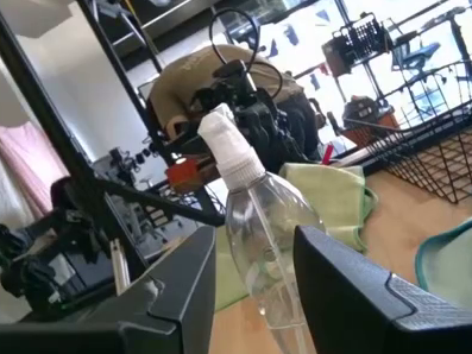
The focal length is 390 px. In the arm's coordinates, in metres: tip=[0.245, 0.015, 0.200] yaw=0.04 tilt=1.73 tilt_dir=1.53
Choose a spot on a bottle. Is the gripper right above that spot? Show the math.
Bottle: at (268, 206)
Going straight down, the gripper lands: below the picture
Error right in the picture ≈ 0.003 m
Error up in the picture ≈ 0.170 m
Picture right, in the arm's axes = (cos(yaw), sin(yaw)) = (cos(0.04), sin(0.04)) = (0.999, 0.040)
Picture up, in the arm's axes = (-sin(yaw), cos(yaw)) = (-0.040, 0.999)
Move = error right × picture right + error up × picture up = 0.003 × (0.999, 0.040) + 0.170 × (-0.040, 0.999) = (-0.004, 0.170) m
Target = tip + move = (0.245, 0.015) + (-0.004, 0.170) = (0.241, 0.185) m
Length of the move = √((-0.004)² + 0.170²) = 0.170 m
Lined up (within 0.02 m)? 0.170 ≥ 0.02, so no
